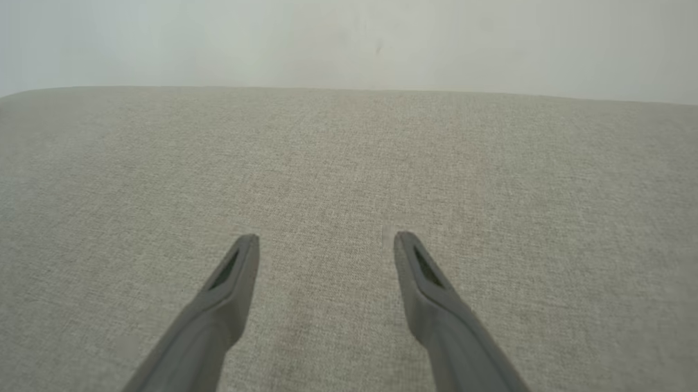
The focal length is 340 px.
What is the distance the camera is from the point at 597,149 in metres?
0.228

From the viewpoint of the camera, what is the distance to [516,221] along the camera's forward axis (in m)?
0.176

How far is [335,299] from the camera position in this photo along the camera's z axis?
145 millimetres

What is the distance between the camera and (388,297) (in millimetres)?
144

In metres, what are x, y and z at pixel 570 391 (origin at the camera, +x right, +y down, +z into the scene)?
(0.078, 0.069, 0.112)

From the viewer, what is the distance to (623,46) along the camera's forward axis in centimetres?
41.3

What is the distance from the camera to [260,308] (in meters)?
0.144

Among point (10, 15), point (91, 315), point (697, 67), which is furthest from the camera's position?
point (10, 15)

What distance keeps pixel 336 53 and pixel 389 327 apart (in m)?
0.453

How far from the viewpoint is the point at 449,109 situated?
295 mm

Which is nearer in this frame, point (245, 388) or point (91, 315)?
point (245, 388)

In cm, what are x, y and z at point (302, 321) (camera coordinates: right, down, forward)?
(-2.0, 5.3, 13.7)

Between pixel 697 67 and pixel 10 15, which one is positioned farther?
pixel 10 15

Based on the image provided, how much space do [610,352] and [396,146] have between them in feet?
0.543

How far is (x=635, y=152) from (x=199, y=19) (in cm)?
56.4

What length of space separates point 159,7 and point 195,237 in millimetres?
513

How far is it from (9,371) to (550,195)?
279mm

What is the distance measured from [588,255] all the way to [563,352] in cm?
5.5

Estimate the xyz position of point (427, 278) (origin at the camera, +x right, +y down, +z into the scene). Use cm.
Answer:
(2.2, 2.3, 9.2)

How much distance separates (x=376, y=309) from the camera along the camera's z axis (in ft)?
0.459

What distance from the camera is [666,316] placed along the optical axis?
131mm

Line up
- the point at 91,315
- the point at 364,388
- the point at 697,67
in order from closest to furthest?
the point at 364,388 < the point at 91,315 < the point at 697,67

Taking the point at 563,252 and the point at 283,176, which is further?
the point at 283,176
